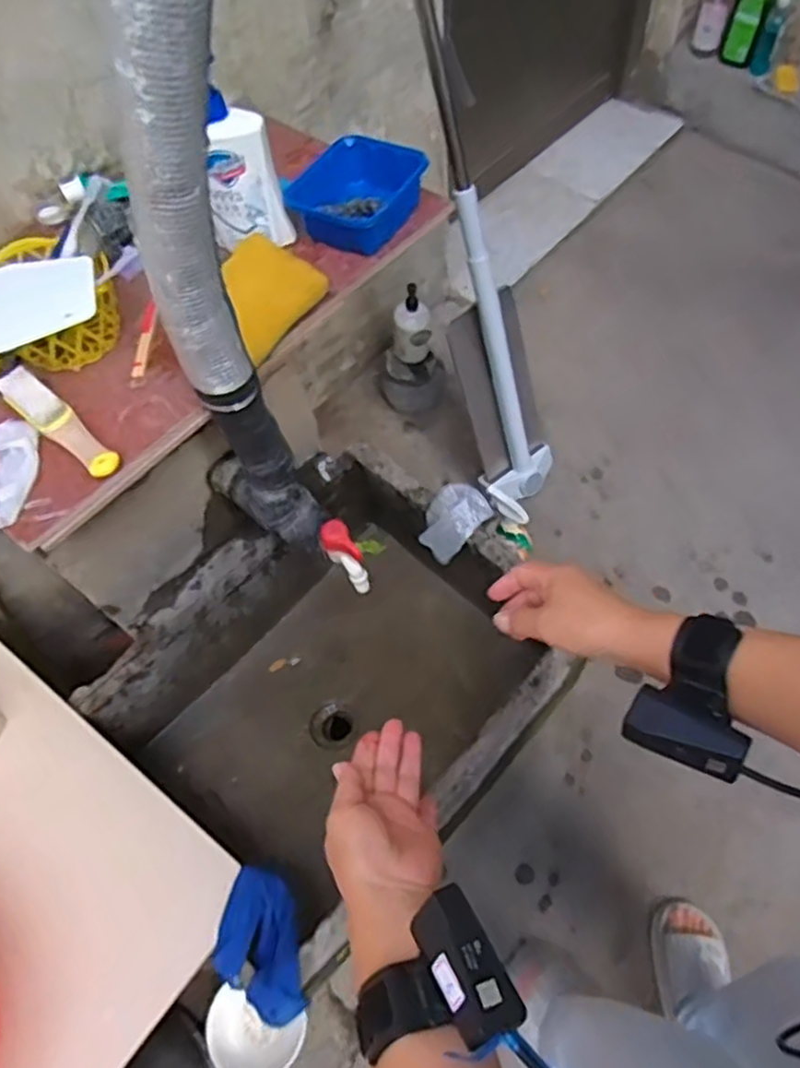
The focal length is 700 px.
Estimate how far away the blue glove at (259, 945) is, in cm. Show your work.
Endpoints: (253, 866), (270, 1026)
Physical span ≈ 17.8 cm
Span in the image = √((270 - 253)² + (1026 - 866)²) = 161 px
Distance = focal length · physical span / span in the image = 700 · 17.8 / 161 = 77.4 cm
